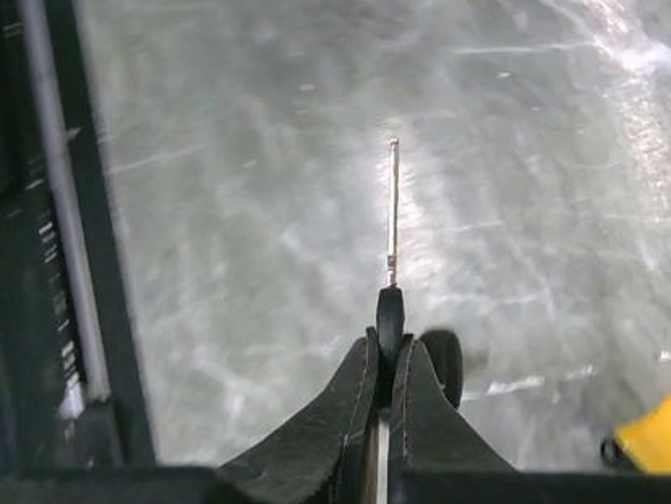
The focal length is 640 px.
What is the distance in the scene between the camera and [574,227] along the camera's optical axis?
24.3 centimetres

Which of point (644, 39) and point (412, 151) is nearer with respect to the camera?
point (644, 39)

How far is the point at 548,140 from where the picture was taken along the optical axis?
9.83 inches

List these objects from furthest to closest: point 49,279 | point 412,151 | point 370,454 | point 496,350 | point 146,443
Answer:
point 49,279
point 146,443
point 412,151
point 496,350
point 370,454

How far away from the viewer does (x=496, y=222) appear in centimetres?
25.6

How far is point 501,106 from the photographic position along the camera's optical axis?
0.849 feet

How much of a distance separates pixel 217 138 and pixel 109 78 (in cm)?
7.5

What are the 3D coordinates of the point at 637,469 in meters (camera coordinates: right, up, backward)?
(0.106, -0.076, -0.210)

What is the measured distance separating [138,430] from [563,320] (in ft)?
0.710

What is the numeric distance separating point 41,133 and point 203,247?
12.2 centimetres

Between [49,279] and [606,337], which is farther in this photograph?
[49,279]

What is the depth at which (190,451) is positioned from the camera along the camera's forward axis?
1.019 feet

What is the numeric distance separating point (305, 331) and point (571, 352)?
0.116 metres

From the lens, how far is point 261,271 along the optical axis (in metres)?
0.301

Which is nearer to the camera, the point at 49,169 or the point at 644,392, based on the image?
the point at 644,392

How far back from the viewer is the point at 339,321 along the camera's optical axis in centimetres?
28.3

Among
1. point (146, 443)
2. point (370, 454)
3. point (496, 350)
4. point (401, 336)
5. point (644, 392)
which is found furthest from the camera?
point (146, 443)

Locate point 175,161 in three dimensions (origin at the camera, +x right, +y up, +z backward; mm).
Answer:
(-77, 44, -325)

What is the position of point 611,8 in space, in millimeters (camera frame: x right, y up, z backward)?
(109, 96, -243)

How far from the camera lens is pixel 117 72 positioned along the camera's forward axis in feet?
1.127

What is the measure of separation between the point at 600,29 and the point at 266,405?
215 millimetres

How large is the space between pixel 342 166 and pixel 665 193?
0.443ft

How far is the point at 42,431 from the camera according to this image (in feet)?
1.137
